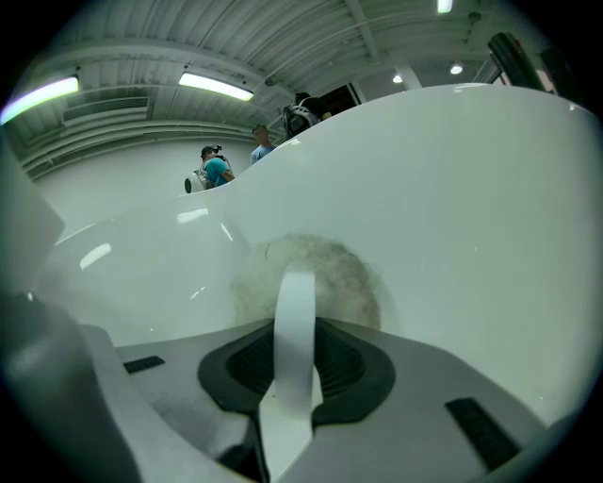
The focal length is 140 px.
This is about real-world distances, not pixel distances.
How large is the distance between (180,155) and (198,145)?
0.414 metres

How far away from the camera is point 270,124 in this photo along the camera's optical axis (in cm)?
254.7

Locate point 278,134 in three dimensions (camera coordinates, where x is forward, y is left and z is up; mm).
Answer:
(3064, 581, 2835)

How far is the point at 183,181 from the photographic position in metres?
1.911

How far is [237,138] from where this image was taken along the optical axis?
8.392ft

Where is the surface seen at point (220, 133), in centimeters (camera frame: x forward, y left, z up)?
(218.3, 160.0, 224.1)

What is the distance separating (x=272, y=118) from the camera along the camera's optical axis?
8.184 ft

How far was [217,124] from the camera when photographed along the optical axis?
6.219 ft

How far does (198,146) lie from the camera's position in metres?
2.030

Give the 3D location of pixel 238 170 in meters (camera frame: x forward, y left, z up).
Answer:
(2.770, 1.369, 1.660)

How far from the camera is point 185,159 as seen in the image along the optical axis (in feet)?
6.185

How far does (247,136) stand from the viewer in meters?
2.673

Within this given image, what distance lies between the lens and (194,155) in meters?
2.004
